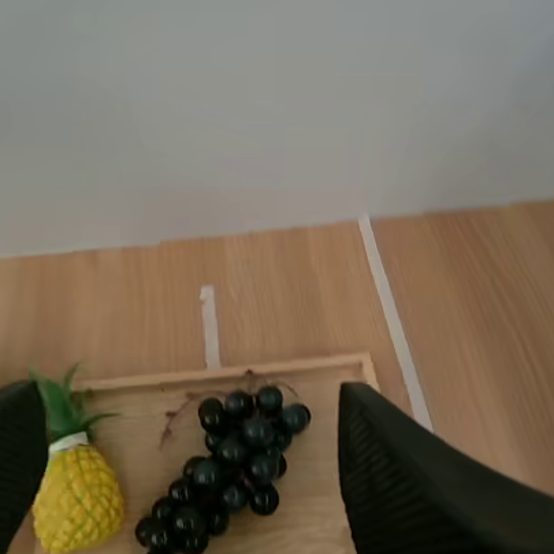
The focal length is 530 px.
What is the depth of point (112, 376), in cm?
45.6
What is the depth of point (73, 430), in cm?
37.6
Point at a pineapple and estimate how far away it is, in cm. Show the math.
Pixel: (78, 502)
Endpoints: (53, 381), (85, 547)
Apparent size = √((85 − 53)² + (547 − 381)²) = 169 px
Actual size ≈ 11.2 cm
Distance from the camera = focal length × actual size / apparent size = 530 × 11.2 / 169 = 35.1 cm
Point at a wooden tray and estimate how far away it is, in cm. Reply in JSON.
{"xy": [300, 543], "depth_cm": 37.4}
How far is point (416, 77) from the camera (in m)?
0.396
